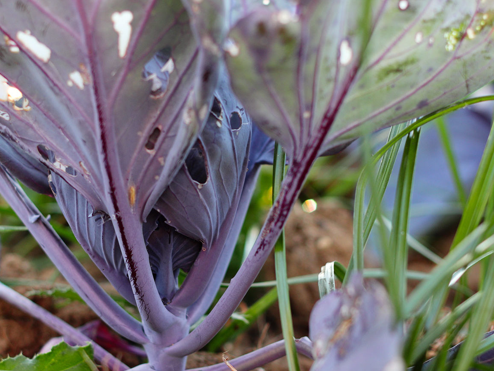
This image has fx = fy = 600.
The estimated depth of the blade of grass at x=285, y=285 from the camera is 205 mm.
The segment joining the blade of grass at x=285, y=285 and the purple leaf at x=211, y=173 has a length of 45 mm.
